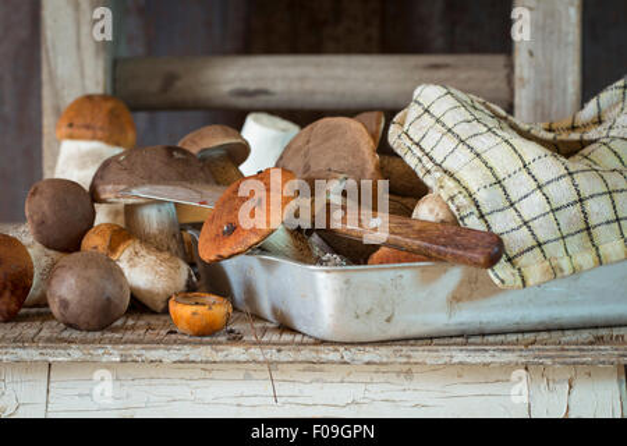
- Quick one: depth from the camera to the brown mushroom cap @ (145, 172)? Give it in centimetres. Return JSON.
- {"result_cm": 86.0}
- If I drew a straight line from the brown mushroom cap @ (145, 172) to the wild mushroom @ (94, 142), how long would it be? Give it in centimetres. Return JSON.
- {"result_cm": 11.3}
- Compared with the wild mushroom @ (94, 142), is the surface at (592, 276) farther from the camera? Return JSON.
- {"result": false}
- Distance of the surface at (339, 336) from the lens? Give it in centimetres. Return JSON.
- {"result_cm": 75.3}
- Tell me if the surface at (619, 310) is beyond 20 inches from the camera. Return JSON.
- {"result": true}
